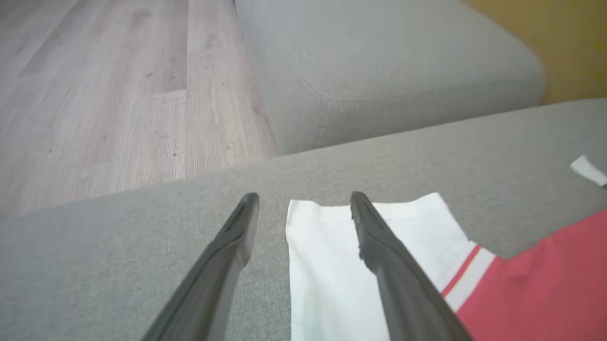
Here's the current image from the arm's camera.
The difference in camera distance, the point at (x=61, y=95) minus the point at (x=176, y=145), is 121 mm.
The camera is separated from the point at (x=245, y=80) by 927 mm.
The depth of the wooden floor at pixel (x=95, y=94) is 847 mm.
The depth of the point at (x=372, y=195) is 209 mm.
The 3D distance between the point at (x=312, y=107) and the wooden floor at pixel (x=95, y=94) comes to 958 mm.
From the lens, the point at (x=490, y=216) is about 194 mm away.
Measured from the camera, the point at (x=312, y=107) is 376 mm away.
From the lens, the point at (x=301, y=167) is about 237 mm away.
